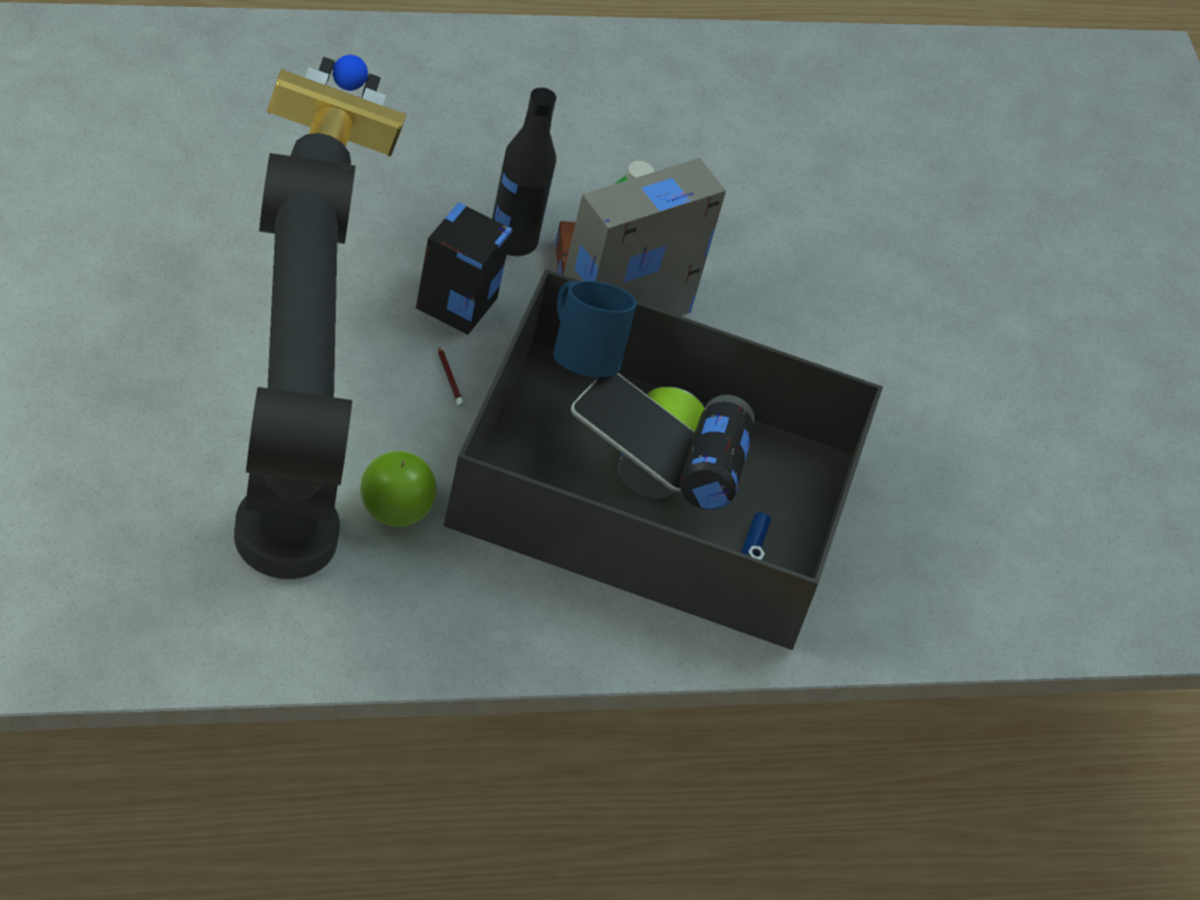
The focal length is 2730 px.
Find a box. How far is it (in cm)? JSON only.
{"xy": [463, 268], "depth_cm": 307.4}
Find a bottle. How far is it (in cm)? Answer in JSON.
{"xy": [527, 175], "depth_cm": 313.7}
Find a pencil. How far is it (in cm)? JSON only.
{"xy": [450, 377], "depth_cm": 309.1}
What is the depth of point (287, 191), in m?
2.841
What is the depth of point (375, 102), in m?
2.998
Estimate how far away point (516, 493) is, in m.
2.887
